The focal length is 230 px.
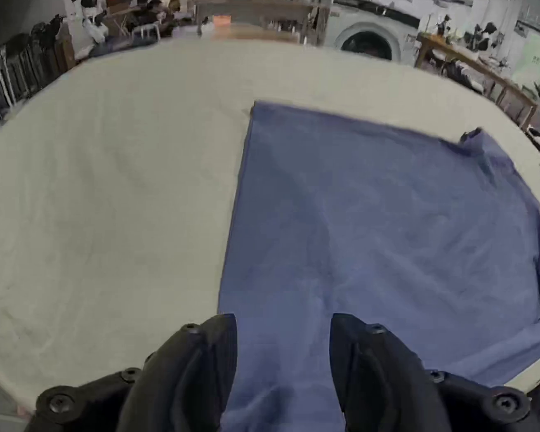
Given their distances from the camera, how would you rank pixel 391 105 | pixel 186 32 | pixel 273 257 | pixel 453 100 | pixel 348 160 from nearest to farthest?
pixel 273 257 < pixel 348 160 < pixel 391 105 < pixel 453 100 < pixel 186 32

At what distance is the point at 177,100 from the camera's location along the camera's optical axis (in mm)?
379

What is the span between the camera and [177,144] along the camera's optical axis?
0.299 meters

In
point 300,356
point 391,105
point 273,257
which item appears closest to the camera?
point 300,356

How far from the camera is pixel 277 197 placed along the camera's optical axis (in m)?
0.257

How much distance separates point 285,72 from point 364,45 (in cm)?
108.7

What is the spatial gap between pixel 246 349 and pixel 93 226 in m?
0.204

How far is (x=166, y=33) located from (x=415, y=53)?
3.254 metres

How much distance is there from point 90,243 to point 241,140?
231 millimetres

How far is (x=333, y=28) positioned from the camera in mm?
1066

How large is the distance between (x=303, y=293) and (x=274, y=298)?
26 millimetres

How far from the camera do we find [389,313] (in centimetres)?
18.6

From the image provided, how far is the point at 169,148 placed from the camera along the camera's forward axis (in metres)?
0.293

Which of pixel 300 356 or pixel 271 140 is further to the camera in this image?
pixel 271 140

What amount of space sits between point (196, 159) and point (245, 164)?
0.065 meters

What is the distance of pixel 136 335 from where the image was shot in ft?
0.527

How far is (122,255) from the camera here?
0.200 m

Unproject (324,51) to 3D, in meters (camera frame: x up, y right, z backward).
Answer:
(0.637, 0.204, -0.747)

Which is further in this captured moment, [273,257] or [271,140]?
[271,140]

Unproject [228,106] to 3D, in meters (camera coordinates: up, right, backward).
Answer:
(0.189, -0.073, -0.374)

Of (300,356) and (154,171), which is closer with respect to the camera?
(300,356)

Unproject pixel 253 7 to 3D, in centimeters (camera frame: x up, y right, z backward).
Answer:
(127.2, -11.5, -105.9)

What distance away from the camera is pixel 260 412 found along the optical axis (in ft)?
0.447
